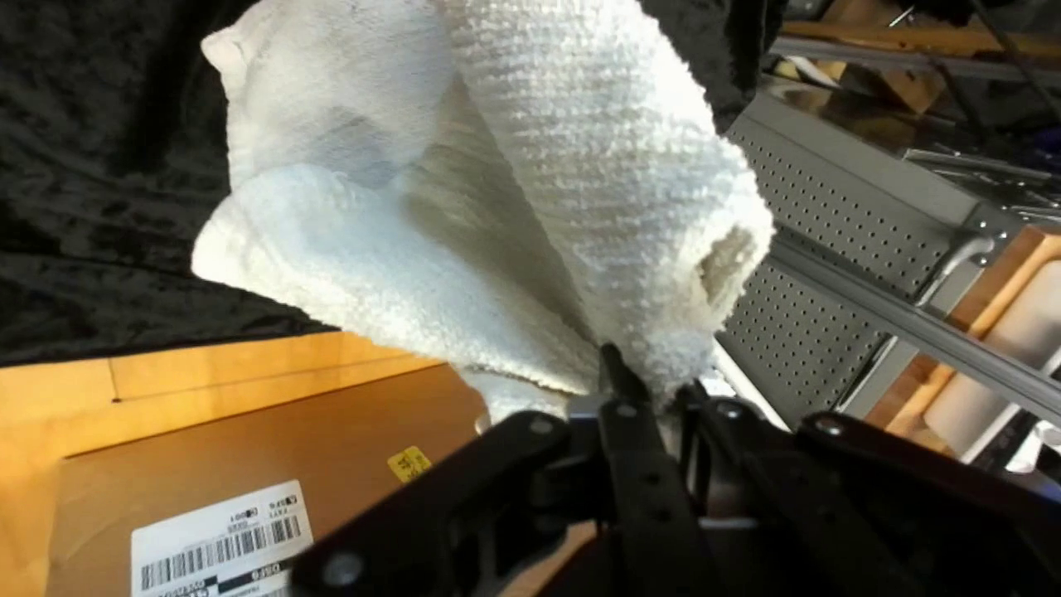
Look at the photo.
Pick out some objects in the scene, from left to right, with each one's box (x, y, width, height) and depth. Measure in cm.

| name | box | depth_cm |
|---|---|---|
| black velvet cloth | [0, 0, 784, 366] | 32.6 |
| cardboard box | [47, 367, 437, 230] | 46.0 |
| gray perforated metal shelf | [719, 93, 257, 332] | 105.8 |

